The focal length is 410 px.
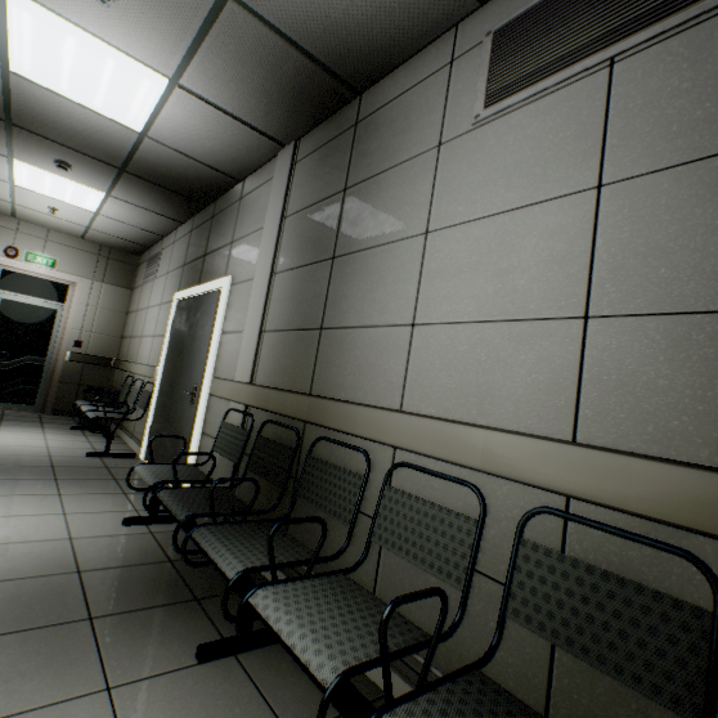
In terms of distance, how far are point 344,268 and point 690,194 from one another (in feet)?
5.74

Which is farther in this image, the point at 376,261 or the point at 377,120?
the point at 377,120

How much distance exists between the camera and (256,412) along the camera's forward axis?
3173mm

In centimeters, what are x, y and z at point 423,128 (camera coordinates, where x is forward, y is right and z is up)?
(229, 36, 130)

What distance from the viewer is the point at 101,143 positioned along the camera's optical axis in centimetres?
401

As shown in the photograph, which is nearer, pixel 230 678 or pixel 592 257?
pixel 592 257

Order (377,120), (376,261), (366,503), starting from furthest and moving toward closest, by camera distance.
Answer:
(377,120) > (376,261) > (366,503)

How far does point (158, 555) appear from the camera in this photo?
2674 millimetres

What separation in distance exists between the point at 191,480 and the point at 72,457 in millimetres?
2910

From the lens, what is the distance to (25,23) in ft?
8.64

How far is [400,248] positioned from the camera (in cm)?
225

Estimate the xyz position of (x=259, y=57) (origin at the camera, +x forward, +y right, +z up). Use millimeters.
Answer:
(2635, -653, 1972)

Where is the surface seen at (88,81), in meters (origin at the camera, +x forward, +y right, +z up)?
(3.12, -2.11, 2.16)

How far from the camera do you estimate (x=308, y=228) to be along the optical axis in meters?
3.09

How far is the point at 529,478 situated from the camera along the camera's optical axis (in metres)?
1.46

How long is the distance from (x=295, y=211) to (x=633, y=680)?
3.23m

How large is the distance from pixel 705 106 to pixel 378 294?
148cm

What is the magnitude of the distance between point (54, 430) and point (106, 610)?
17.2 feet

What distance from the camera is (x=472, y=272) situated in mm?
1858

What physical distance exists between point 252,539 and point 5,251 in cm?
784

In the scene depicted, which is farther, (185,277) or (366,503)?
(185,277)

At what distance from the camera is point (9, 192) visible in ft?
18.8

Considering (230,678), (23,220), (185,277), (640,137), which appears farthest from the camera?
(23,220)
